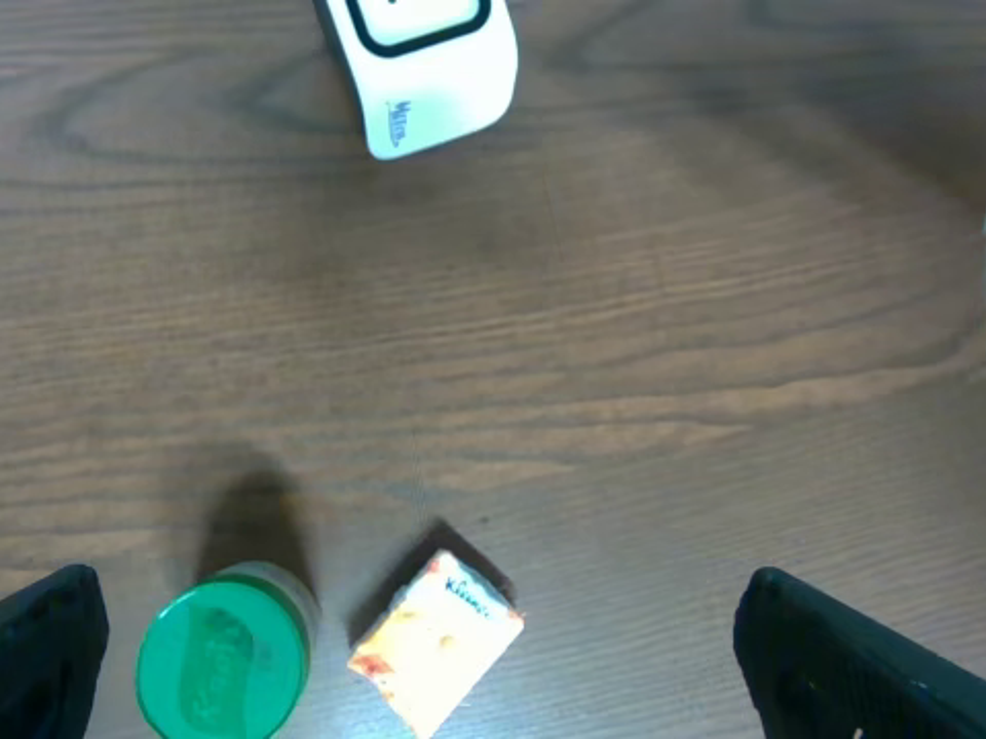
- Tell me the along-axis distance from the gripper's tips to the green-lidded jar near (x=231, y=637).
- Around 11.5 centimeters
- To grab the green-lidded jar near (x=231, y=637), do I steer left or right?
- Left
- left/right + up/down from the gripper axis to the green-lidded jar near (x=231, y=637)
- Left by 7.2 centimeters, then down by 13.5 centimeters
